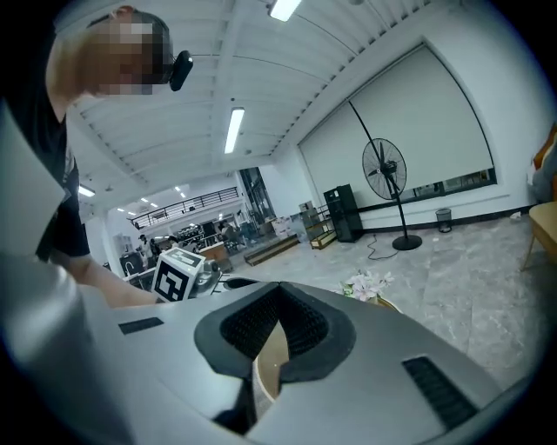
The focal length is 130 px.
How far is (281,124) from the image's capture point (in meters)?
2.835

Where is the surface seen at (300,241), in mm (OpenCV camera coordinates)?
(614, 587, 3655)

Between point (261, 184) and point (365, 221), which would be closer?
point (365, 221)

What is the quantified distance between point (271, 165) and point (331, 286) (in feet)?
13.949

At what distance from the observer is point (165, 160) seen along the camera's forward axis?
2290mm

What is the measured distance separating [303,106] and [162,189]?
13.591 feet

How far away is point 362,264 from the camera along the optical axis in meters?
1.543

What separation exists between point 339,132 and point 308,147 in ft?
3.333

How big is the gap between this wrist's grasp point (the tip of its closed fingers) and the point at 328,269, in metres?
1.969

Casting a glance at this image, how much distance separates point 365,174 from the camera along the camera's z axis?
5.851 feet

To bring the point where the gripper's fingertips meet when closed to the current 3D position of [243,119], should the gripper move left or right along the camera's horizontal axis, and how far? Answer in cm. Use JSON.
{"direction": "left", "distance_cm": 71.0}

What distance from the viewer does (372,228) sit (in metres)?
2.316

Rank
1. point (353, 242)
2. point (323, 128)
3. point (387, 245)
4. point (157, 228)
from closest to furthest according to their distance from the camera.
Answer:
point (387, 245) → point (353, 242) → point (323, 128) → point (157, 228)

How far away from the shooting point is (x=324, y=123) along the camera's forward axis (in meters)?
2.565

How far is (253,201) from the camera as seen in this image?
5.433 meters

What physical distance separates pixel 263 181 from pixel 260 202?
88.6 cm

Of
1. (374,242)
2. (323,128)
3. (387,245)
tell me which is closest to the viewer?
(387,245)

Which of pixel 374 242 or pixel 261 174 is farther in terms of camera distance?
pixel 261 174

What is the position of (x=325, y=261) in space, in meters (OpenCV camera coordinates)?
(0.775, 0.687, 2.095)

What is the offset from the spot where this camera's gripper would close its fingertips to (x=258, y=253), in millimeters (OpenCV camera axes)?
(-565, 854, 3424)

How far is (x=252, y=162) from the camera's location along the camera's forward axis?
404.1 centimetres

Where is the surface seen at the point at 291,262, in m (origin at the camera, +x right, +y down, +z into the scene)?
(0.261, 0.850, 2.550)

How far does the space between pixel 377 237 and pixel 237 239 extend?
3.927 metres

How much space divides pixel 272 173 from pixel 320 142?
2.235 m

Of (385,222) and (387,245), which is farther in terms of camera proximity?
(385,222)

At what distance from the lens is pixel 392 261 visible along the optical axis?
1.283 metres

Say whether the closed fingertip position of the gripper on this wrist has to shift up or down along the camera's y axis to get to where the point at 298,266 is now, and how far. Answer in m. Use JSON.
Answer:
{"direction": "down", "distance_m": 0.782}
